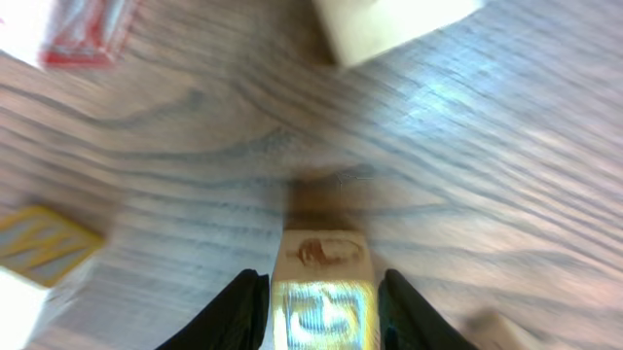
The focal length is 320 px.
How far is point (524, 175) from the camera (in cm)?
10.8
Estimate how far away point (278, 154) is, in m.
0.109
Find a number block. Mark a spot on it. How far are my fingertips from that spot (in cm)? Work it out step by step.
Where the fingertips would meet: at (309, 287), depth: about 9.5 cm
Number block: at (325, 319), depth: about 8.8 cm
Forward = object depth - fingertip depth = 8.8 - 9.5 = -0.7 cm
Right of the fingertips: about 0.5 cm
Down from the fingertips: about 0.6 cm
Distance = sqrt(forward^2 + right^2 + down^2) = sqrt((-0.7)^2 + 0.5^2 + 0.6^2) = 1.0 cm
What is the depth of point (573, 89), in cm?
9.8
